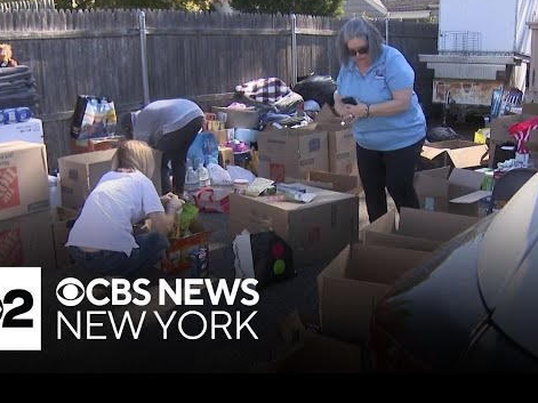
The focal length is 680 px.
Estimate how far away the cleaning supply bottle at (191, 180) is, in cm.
696.9
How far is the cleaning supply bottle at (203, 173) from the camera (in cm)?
703.1
